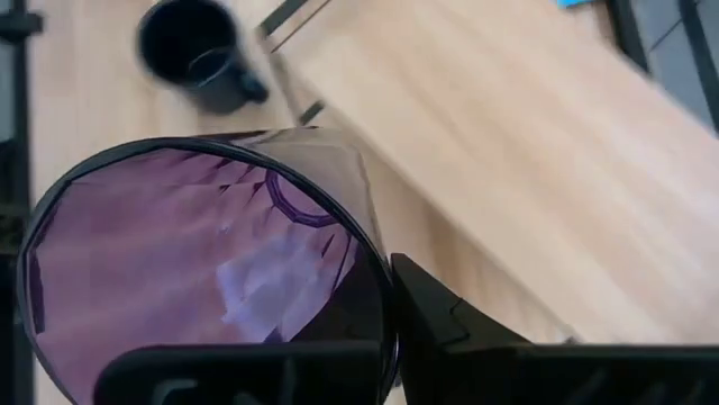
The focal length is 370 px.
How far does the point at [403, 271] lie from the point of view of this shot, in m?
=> 0.09 m
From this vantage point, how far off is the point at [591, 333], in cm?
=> 26 cm
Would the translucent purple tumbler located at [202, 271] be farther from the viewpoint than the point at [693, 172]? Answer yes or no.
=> No
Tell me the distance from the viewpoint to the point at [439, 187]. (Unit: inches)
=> 11 in
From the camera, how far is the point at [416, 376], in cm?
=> 8 cm
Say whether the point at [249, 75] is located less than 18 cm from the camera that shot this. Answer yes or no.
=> No
